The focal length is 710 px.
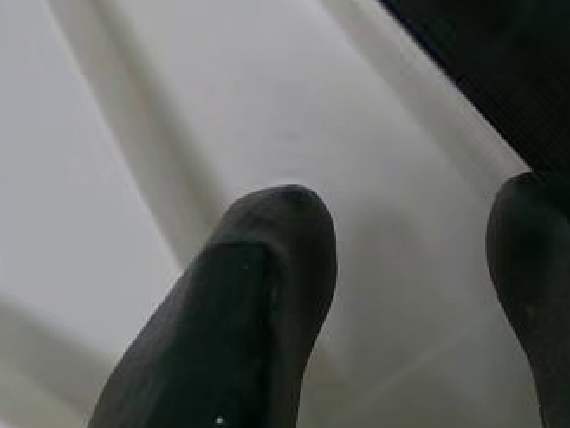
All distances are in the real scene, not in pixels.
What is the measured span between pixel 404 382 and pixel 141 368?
0.064m

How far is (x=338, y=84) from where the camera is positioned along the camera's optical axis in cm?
14.3

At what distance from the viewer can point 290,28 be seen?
0.155m

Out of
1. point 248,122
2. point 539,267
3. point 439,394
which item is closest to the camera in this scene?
point 539,267

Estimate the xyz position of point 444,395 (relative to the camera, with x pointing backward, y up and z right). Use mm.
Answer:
(-115, -29, 26)

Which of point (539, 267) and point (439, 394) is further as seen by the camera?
point (439, 394)

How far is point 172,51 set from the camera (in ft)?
0.555

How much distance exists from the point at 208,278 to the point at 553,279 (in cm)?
3.8

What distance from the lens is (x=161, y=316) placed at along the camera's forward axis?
0.069m

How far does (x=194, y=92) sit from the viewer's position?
0.531 ft

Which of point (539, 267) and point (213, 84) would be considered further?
point (213, 84)

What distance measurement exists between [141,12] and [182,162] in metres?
0.047

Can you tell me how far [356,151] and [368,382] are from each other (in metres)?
0.044

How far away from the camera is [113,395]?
2.60 inches

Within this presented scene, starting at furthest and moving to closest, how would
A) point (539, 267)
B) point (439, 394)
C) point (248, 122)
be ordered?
1. point (248, 122)
2. point (439, 394)
3. point (539, 267)

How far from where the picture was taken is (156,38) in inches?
6.80

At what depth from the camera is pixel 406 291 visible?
124 mm

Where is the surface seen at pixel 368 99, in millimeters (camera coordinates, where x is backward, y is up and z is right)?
(-139, 23, 17)

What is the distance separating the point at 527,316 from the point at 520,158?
0.051 metres

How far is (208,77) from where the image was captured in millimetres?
162

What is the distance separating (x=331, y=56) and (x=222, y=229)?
7.6cm

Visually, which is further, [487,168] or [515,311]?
[487,168]

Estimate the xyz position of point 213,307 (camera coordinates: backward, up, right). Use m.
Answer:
(-0.068, -0.009, -0.006)
